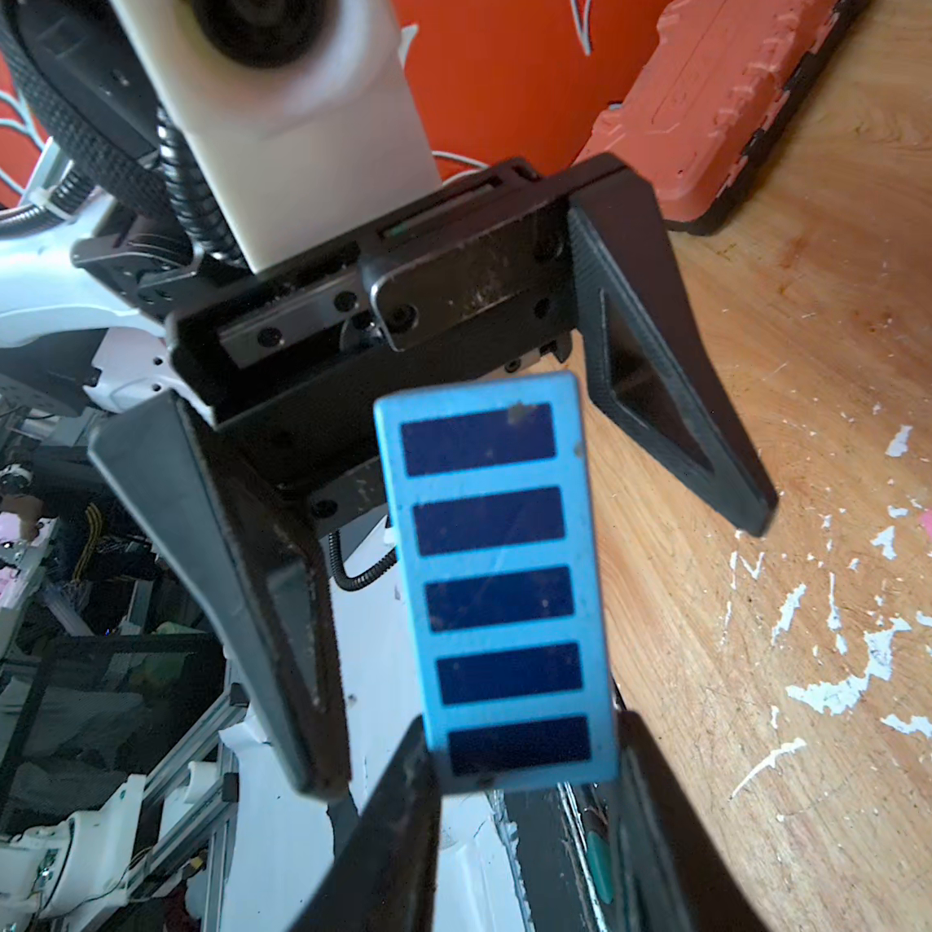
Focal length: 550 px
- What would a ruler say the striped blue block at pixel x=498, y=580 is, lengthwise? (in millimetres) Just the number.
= 59
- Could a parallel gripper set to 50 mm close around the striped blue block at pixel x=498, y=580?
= Yes.
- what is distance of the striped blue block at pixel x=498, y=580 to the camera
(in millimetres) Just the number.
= 83
